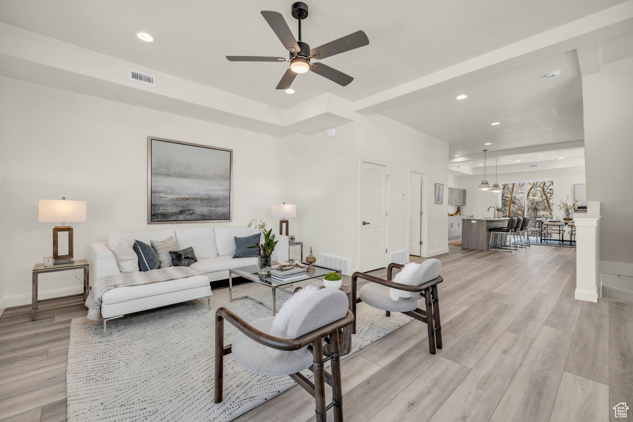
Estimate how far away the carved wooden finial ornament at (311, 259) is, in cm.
338.7
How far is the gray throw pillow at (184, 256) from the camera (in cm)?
381.1
